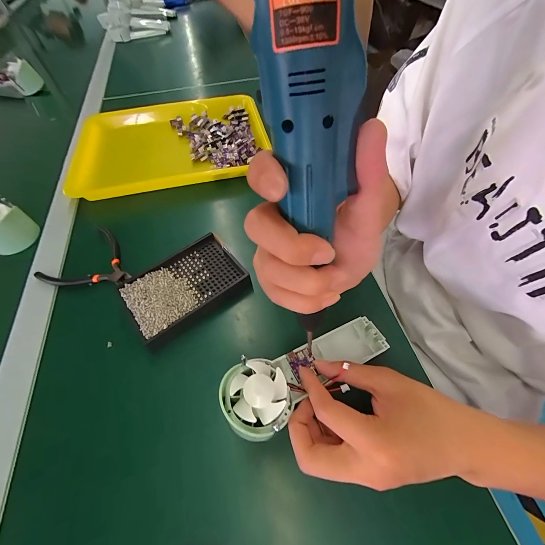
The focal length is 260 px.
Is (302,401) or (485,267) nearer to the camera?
(302,401)

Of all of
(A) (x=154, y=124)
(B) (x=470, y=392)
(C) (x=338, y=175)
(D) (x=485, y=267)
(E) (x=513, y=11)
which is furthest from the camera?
(A) (x=154, y=124)

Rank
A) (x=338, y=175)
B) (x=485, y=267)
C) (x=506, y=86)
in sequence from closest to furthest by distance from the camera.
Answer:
1. (x=338, y=175)
2. (x=506, y=86)
3. (x=485, y=267)

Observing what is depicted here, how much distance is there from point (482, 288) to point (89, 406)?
41.9 centimetres

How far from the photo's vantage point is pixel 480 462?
19.0cm

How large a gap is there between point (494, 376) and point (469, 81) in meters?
0.33

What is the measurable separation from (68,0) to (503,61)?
8.968 ft

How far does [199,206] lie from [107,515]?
15.38 inches

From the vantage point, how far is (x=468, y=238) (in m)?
0.27

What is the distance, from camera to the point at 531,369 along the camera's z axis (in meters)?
0.28

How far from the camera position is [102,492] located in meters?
0.23

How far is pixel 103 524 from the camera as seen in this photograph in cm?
21.5

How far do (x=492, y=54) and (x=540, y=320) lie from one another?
225mm

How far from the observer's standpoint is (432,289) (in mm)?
358

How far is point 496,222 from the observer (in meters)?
0.24

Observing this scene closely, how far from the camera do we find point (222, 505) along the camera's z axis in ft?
0.77

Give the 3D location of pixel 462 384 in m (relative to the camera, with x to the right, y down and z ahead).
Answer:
(0.244, 0.144, 0.334)

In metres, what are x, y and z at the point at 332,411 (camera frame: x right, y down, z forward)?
(0.045, 0.106, 0.198)

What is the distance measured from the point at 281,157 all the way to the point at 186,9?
1.28 m

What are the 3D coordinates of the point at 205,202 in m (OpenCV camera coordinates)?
(-0.114, -0.120, 0.445)

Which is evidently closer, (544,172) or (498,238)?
(544,172)

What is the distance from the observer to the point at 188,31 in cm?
86.0
